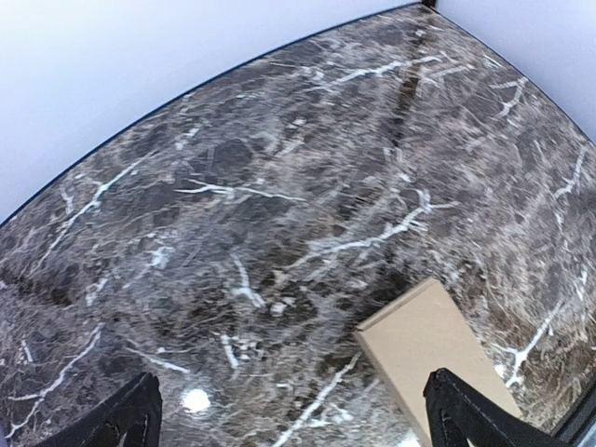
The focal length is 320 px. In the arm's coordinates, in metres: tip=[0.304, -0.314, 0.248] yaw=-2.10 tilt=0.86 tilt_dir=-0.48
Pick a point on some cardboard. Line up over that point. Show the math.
Cardboard: at (419, 334)
Spot straight below the gripper: (309, 375)
Offset right in the picture ≈ 0.101 m
Offset up in the picture ≈ 0.031 m
Picture right, in the arm's axes = (cos(yaw), sin(yaw)) = (cos(-2.10), sin(-2.10)) = (-0.505, -0.863)
Picture up, in the arm's axes = (-sin(yaw), cos(yaw)) = (0.863, -0.505)
Move = offset right * picture right + offset up * picture up = 0.101 * (-0.505, -0.863) + 0.031 * (0.863, -0.505) = (-0.024, -0.103) m
New position = tip + move = (0.304, -0.314) + (-0.024, -0.103) = (0.280, -0.417) m
Distance to move = sqrt((-0.024)^2 + (-0.103)^2) = 0.106 m
Lined up before moving (within 0.02 m)? 0.106 >= 0.02, so no
